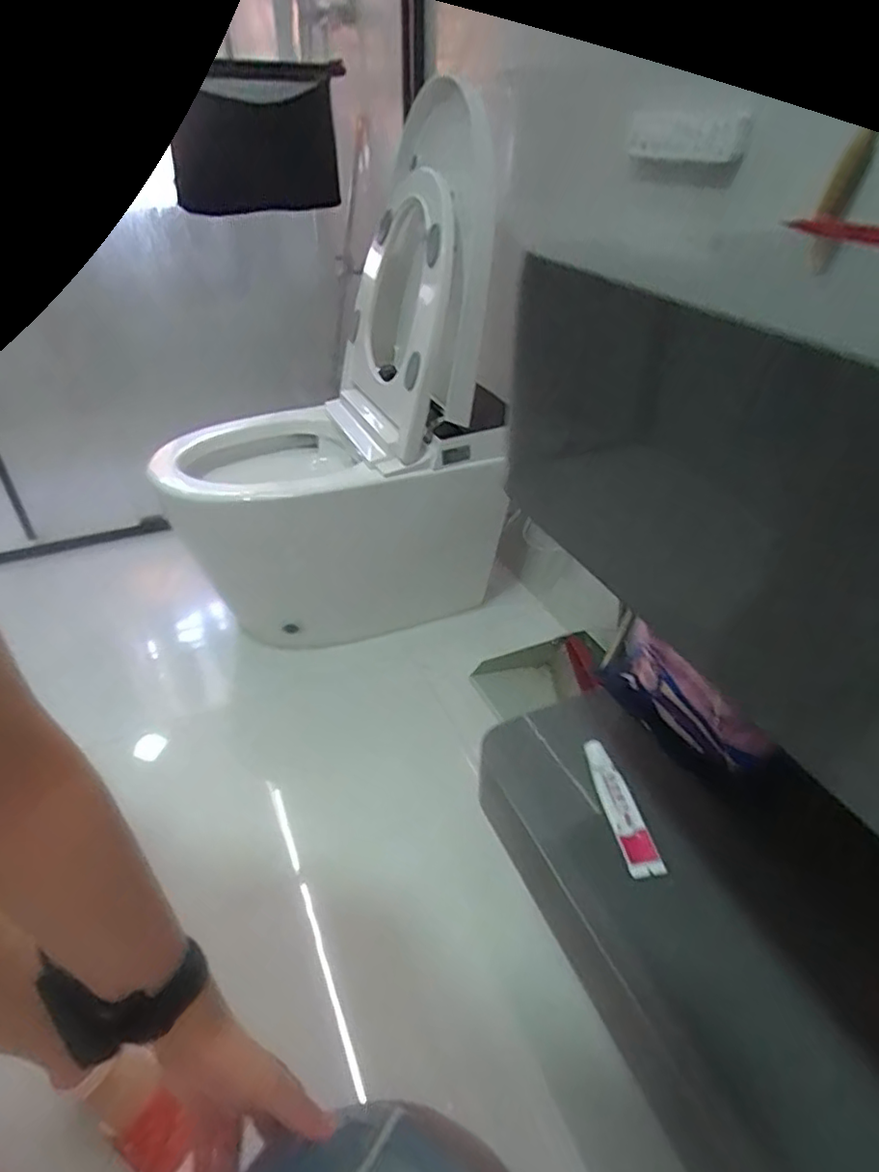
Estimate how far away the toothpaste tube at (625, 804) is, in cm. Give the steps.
Edge pixels: (587, 741), (652, 878)
Real span ≈ 13.2 cm
Apparent span = √((652 − 587)² + (878 − 741)²) = 152 px
Focal length ≈ 620 px
Depth = focal length × real span ÷ apparent span = 620 × 13.2 ÷ 152 = 53.8 cm
